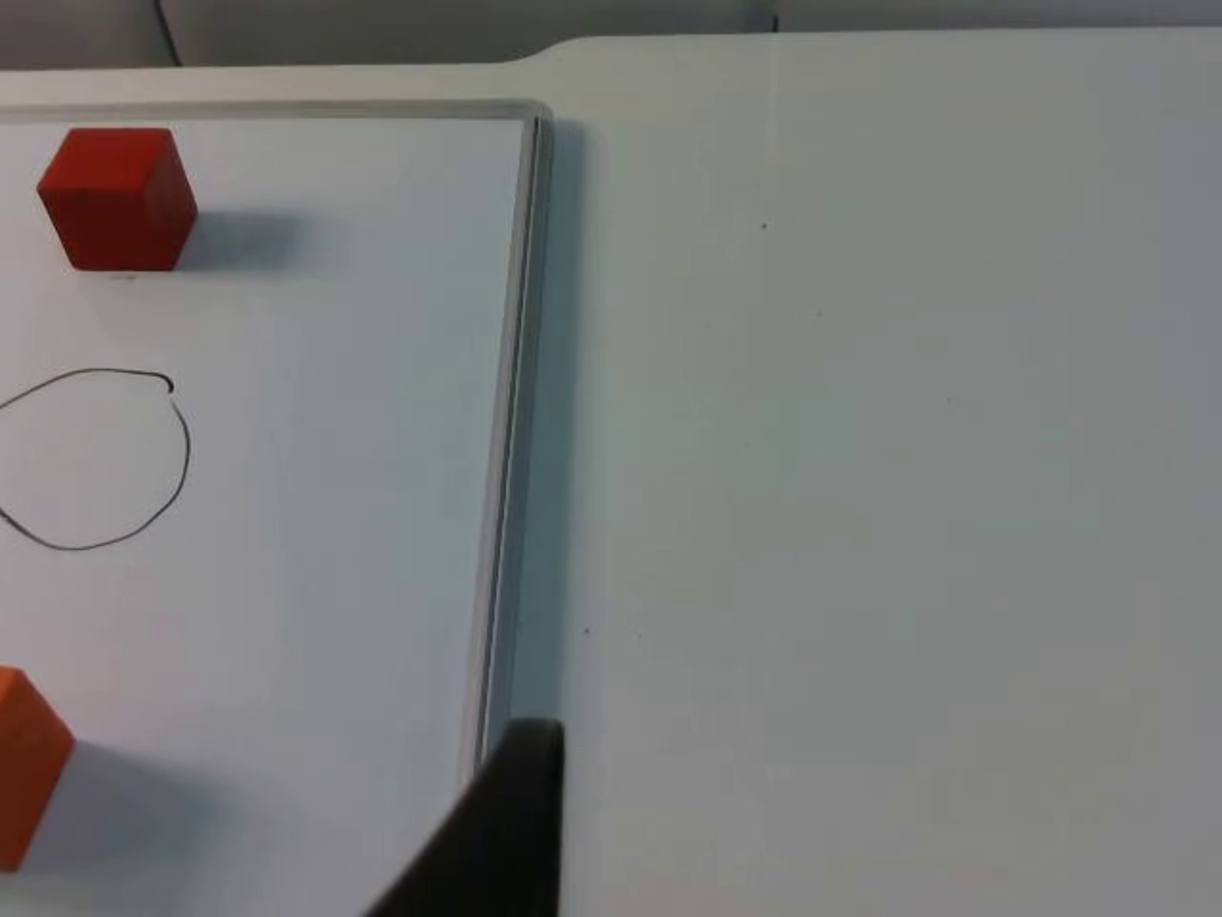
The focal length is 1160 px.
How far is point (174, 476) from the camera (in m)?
0.49
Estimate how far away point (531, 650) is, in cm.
43.7
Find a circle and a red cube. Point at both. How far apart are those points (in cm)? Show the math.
Circle: pixel (96, 461), depth ≈ 49.8 cm
Red cube: pixel (121, 197), depth ≈ 54.2 cm
Gap in the image plane ≈ 12.3 cm
Depth gap = 54.2 − 49.8 = 4.4 cm
Distance = √(gap in the image plane² + depth gap²) = √(12.3² + 4.4²) = 13.1 cm
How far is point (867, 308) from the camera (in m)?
0.55
